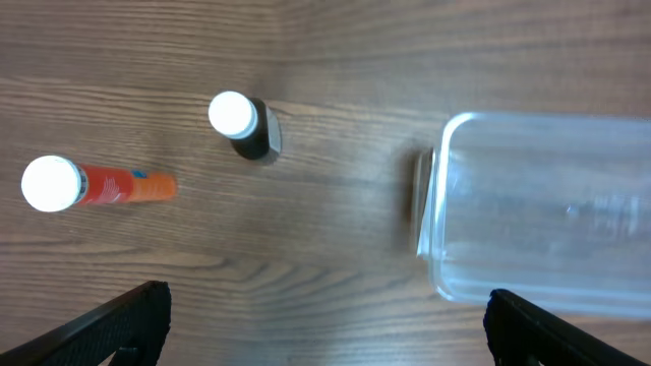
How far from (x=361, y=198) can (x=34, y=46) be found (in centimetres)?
37.3

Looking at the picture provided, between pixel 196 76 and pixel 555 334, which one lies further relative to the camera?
pixel 196 76

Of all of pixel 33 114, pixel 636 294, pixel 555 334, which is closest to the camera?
pixel 555 334

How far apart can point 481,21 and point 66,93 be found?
1.404ft

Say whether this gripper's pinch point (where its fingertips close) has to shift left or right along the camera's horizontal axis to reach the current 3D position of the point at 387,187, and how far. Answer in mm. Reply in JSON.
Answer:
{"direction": "right", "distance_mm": 60}

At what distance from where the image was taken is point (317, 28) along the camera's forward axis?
330mm

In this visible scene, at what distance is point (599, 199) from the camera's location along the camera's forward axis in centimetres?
31.8

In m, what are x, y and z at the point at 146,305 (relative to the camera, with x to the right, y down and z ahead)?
(-0.046, 0.031, 0.083)

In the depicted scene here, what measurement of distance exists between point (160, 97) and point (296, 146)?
0.149m

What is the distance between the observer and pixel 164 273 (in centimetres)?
32.9

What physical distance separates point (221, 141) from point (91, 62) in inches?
6.34

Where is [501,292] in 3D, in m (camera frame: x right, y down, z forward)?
(0.048, 0.030, 0.090)

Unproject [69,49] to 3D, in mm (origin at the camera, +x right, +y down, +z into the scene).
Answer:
(-267, -140, 339)

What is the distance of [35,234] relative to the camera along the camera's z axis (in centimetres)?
33.5

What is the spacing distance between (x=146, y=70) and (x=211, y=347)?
0.287 meters

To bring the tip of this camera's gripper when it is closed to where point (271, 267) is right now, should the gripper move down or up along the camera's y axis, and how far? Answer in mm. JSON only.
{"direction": "down", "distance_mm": 49}

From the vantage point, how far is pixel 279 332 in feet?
1.064

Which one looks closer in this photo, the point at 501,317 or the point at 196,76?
the point at 501,317

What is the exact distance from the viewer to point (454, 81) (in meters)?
0.325

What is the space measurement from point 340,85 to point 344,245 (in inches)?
6.21

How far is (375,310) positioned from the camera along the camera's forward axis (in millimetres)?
322

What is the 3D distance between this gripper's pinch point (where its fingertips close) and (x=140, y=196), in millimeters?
236

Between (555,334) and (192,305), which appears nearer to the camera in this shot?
(555,334)

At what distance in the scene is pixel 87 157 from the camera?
13.19 inches

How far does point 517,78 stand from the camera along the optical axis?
12.72 inches

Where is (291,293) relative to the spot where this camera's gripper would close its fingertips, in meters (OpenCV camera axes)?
(-0.034, 0.074, 0.230)

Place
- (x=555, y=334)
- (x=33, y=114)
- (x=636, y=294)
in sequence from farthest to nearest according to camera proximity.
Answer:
(x=33, y=114) > (x=636, y=294) > (x=555, y=334)
